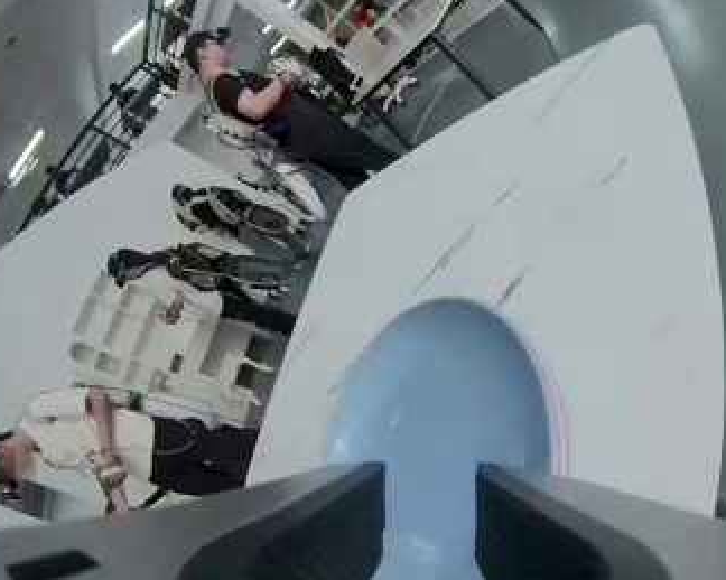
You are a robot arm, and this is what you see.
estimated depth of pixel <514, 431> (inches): 8.3
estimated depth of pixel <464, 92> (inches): 95.7
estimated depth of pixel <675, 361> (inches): 5.7
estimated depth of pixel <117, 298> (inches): 129.3
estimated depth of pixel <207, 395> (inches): 135.7
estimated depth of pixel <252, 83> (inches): 66.0
